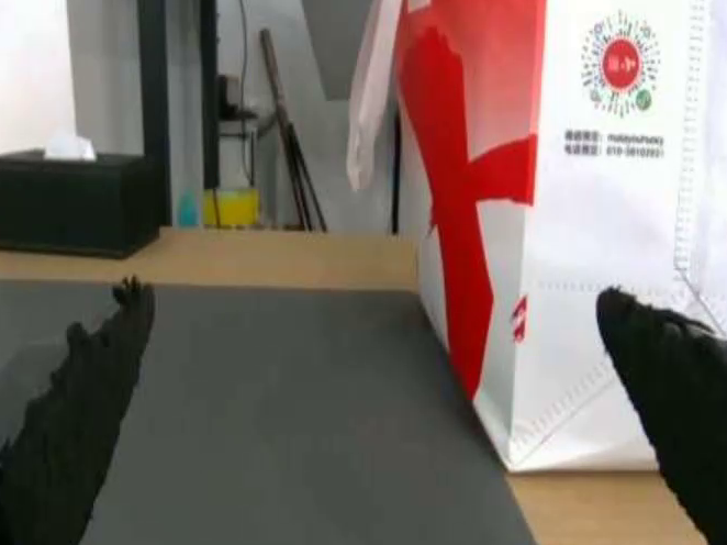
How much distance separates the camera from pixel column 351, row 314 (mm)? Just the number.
579
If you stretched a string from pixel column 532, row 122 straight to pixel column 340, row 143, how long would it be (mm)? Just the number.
2755
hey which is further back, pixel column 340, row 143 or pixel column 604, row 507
pixel column 340, row 143
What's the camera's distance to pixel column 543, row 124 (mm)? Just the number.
328
